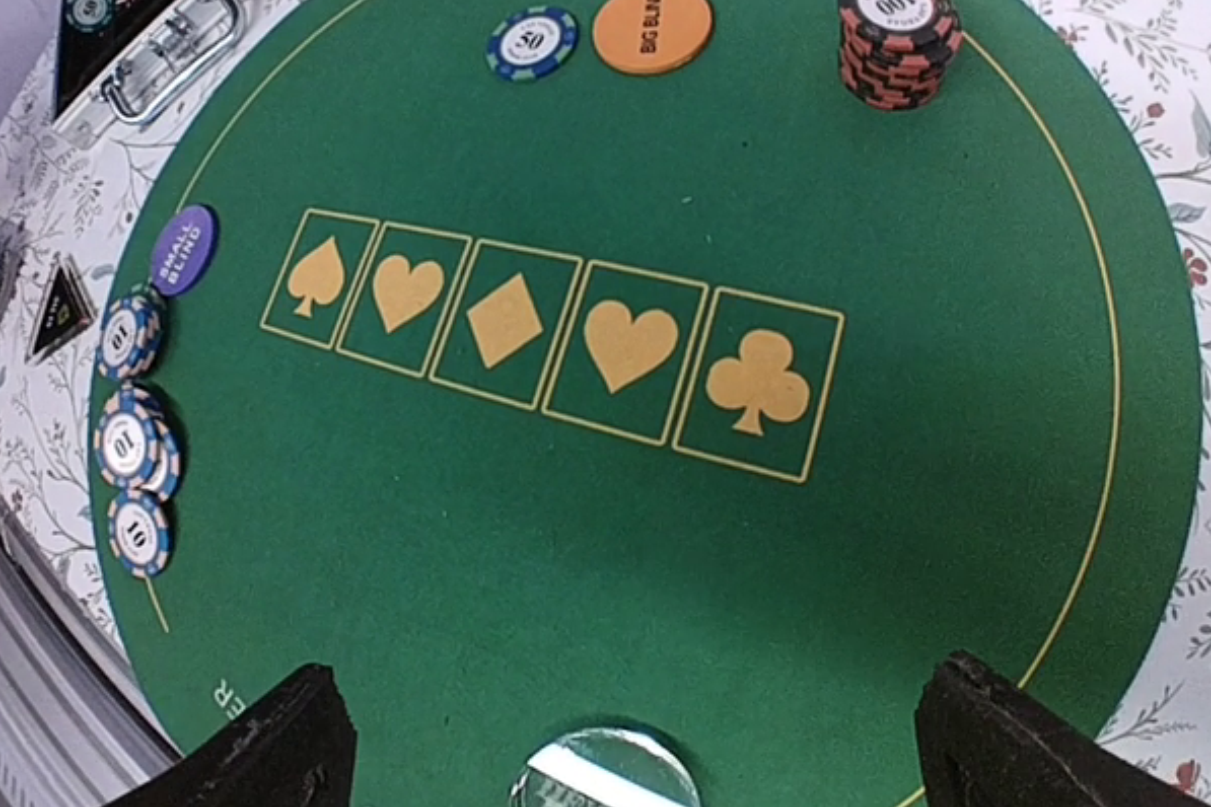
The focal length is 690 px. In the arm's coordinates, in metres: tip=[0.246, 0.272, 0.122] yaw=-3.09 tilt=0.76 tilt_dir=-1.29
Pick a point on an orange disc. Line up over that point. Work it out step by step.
Orange disc: pixel (656, 23)
Where the gripper would land: (715, 629)
Gap right in the image: about -0.008 m
Gap up in the image: about 0.225 m
Image right, in the arm's axes = (cos(yaw), sin(yaw)) = (cos(-3.09), sin(-3.09)) = (-0.999, -0.052)
Image up, in the arm's axes = (-sin(yaw), cos(yaw)) = (0.052, -0.999)
Move = gap right * image right + gap up * image up = -0.008 * (-0.999, -0.052) + 0.225 * (0.052, -0.999) = (0.020, -0.224) m
New position = tip + move = (0.246, 0.272) + (0.020, -0.224) = (0.266, 0.048) m
Length of the move = sqrt(0.020^2 + (-0.224)^2) = 0.225 m
Lined up to begin with (within 0.02 m)? 0.225 >= 0.02, so no
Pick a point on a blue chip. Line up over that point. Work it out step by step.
Blue chip: pixel (534, 41)
Where the gripper would land: (715, 629)
Gap right in the image: about -0.060 m
Gap up in the image: about 0.227 m
Image right, in the arm's axes = (cos(yaw), sin(yaw)) = (cos(-3.09), sin(-3.09)) = (-0.999, -0.052)
Image up, in the arm's axes = (-sin(yaw), cos(yaw)) = (0.052, -0.999)
Move = gap right * image right + gap up * image up = -0.060 * (-0.999, -0.052) + 0.227 * (0.052, -0.999) = (0.072, -0.224) m
New position = tip + move = (0.246, 0.272) + (0.072, -0.224) = (0.318, 0.048) m
Length of the move = sqrt(0.072^2 + (-0.224)^2) = 0.235 m
Lined up to begin with (within 0.02 m)? 0.235 >= 0.02, so no
